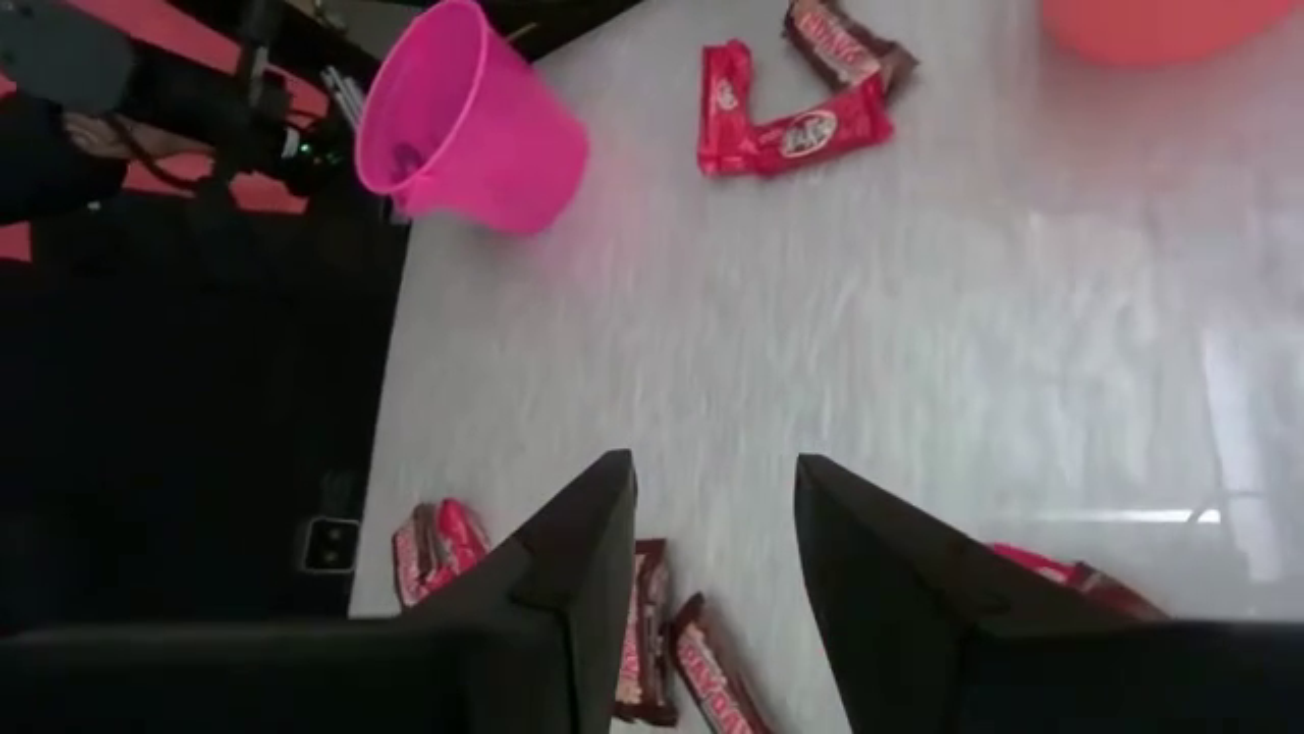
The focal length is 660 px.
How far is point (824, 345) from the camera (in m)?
0.35
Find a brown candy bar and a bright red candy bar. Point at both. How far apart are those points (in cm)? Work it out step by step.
Brown candy bar: pixel (699, 649), depth ≈ 33.5 cm
Bright red candy bar: pixel (844, 125), depth ≈ 36.2 cm
Offset in the image plane ≈ 28.9 cm
Depth offset = 36.2 - 33.5 = 2.7 cm
Straight-line distance = √(offset in the image plane² + depth offset²) = √(28.9² + 2.7²) = 29.0 cm
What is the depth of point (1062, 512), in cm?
27.1
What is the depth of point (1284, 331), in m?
0.24
